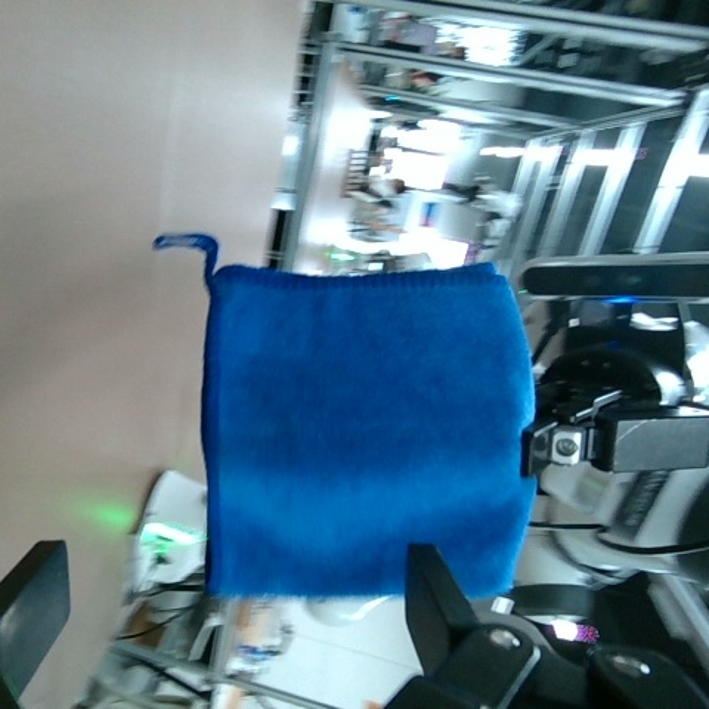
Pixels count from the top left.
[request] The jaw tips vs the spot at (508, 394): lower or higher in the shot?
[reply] lower
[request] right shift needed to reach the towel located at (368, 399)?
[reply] yes
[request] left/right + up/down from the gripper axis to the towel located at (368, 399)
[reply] 1.9 in to the right, 1.6 in up
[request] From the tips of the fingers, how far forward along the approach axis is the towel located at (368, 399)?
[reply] 2.6 in
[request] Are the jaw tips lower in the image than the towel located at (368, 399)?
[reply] yes
